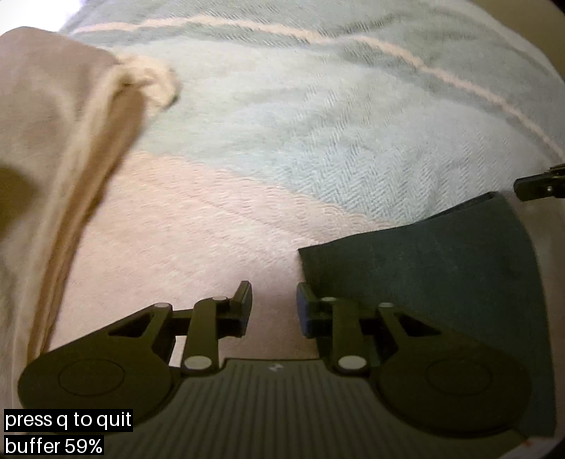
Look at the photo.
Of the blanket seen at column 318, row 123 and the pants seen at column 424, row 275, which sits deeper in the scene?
the blanket

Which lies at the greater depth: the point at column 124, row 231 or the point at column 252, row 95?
the point at column 252, row 95

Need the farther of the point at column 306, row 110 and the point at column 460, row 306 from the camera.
the point at column 306, row 110

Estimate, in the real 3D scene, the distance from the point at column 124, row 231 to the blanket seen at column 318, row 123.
approx. 21.4 cm

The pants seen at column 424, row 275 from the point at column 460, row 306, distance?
approx. 3.8 cm

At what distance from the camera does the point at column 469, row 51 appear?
approx. 27.8 cm

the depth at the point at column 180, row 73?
approx. 27.9 cm

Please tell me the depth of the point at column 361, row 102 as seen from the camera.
approx. 24.6 cm

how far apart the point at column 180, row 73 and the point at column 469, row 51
approx. 46.2 cm

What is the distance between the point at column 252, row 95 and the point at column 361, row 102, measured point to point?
approx. 11.8 cm

